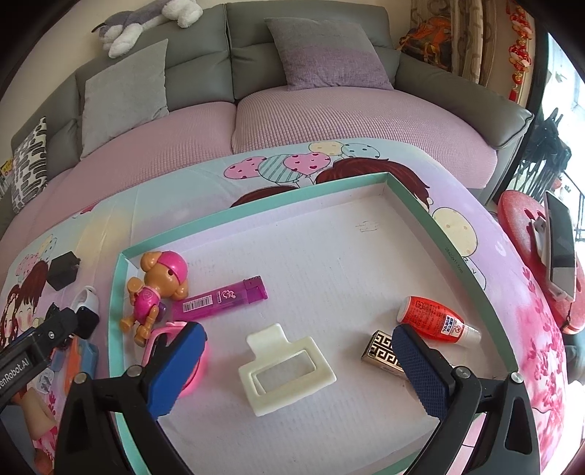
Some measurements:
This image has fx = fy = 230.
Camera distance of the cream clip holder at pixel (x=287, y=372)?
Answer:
14.1 centimeters
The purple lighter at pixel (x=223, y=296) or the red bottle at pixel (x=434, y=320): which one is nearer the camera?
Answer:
the red bottle
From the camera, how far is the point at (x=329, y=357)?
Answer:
14.5 centimeters
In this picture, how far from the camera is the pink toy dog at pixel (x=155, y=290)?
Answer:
14.7 centimeters
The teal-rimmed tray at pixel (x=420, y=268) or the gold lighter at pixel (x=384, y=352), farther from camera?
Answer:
the teal-rimmed tray
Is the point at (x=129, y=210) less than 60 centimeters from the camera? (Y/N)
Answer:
Y
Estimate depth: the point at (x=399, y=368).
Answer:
12.3 centimeters
